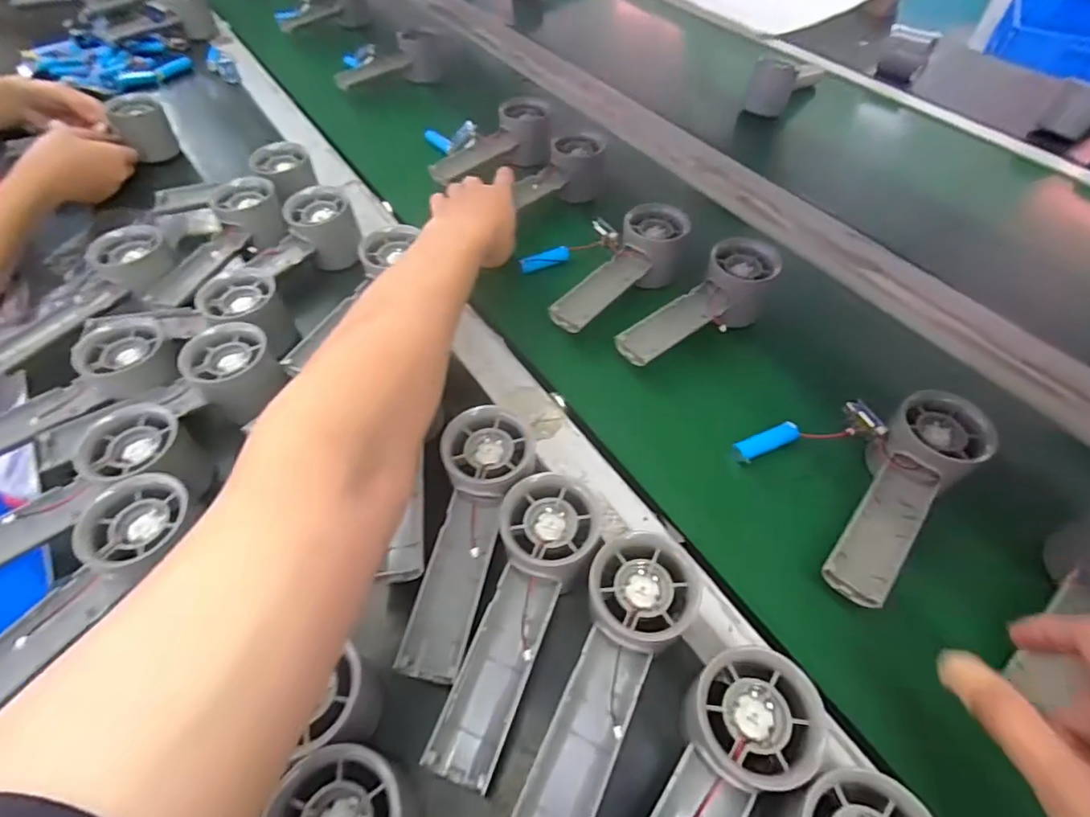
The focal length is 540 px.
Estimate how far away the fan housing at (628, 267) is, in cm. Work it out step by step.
Edge pixels: (674, 206), (570, 333)
Physical size: about 14.7 cm
Apparent size = sqrt((674 - 570)^2 + (333 - 206)^2) = 164 px
Distance = focal length * physical size / apparent size = 540 * 14.7 / 164 = 48.4 cm
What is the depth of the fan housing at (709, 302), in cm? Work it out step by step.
Edge pixels: (637, 366), (769, 243)
Physical size: about 15.5 cm
Apparent size = sqrt((769 - 637)^2 + (366 - 243)^2) = 180 px
Distance = focal length * physical size / apparent size = 540 * 15.5 / 180 = 46.5 cm
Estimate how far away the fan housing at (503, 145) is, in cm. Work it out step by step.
Edge pixels: (428, 168), (549, 144)
Physical size: about 14.0 cm
Apparent size = sqrt((549 - 428)^2 + (168 - 144)^2) = 123 px
Distance = focal length * physical size / apparent size = 540 * 14.0 / 123 = 61.5 cm
